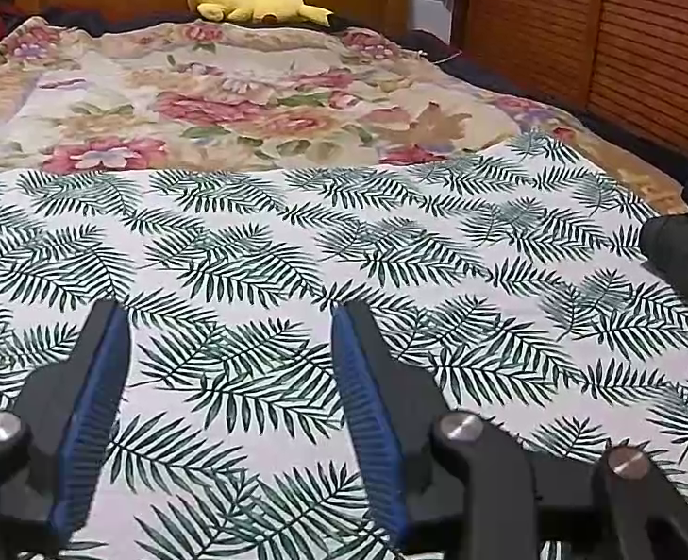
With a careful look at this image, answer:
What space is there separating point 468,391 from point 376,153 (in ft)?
2.00

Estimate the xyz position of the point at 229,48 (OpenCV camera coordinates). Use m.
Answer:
(-0.328, -0.680, 1.589)

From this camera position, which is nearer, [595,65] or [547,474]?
[547,474]

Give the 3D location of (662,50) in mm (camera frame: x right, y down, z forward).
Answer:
(709, -440, 1043)

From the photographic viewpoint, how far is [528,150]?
975mm

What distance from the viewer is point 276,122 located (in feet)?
3.71

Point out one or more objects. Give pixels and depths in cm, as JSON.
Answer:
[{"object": "palm-leaf sheet", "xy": [240, 255], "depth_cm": 67.2}, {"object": "floral quilt", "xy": [229, 104], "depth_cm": 121.7}]

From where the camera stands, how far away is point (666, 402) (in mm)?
480

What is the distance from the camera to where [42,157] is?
0.86 meters

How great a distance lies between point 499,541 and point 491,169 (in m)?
0.94

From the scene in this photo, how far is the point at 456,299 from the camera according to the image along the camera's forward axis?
0.63 meters

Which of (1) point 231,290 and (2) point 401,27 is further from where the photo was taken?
(2) point 401,27

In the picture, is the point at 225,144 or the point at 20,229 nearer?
the point at 20,229

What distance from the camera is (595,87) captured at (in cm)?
128.6

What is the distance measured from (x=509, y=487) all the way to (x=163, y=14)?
1.94 m

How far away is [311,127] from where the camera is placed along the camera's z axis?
43.96 inches

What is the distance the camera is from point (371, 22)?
2052 millimetres

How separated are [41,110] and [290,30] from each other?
0.93 metres
